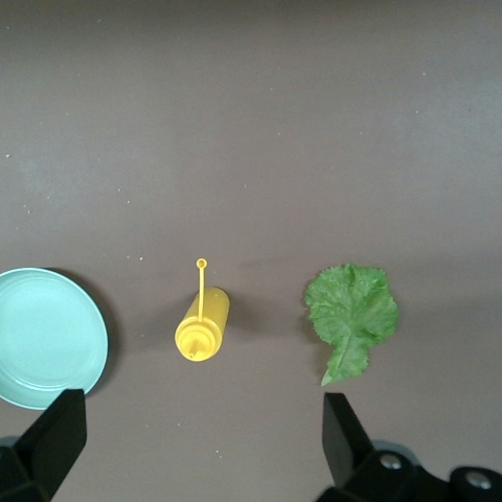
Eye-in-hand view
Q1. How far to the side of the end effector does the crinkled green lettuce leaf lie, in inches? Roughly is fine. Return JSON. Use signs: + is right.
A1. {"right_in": 7}

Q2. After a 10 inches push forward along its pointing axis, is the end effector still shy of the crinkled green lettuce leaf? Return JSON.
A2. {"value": true}

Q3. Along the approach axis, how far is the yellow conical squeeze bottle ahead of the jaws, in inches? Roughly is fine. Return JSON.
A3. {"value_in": 9}

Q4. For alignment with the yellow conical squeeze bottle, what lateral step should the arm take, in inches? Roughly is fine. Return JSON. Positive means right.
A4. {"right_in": -1}

